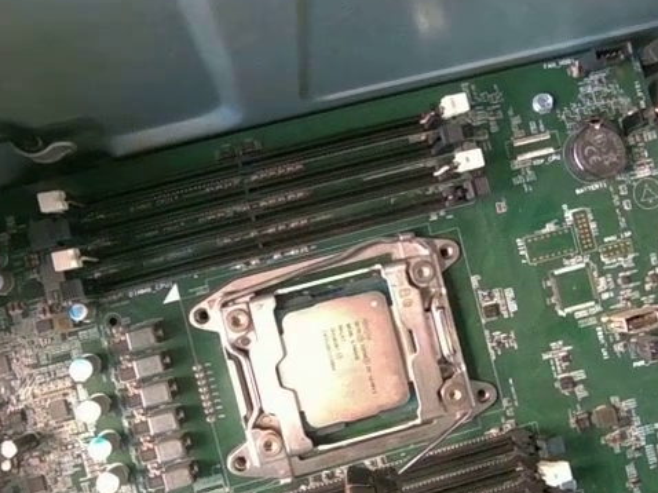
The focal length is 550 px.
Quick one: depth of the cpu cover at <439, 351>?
7.7 inches
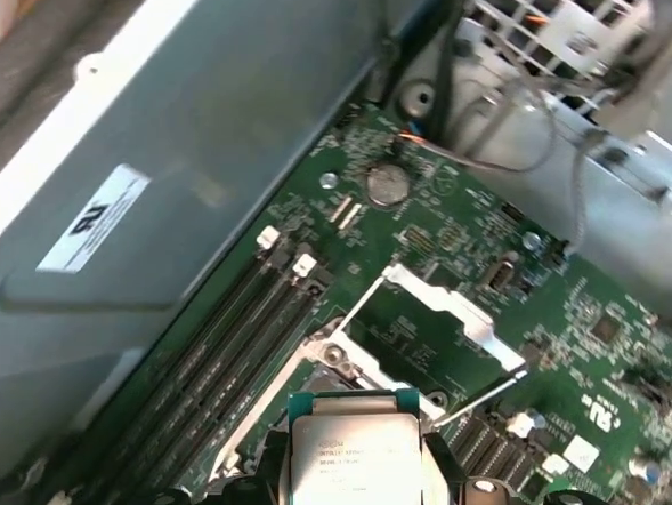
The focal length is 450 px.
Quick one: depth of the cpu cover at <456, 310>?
6.2 inches
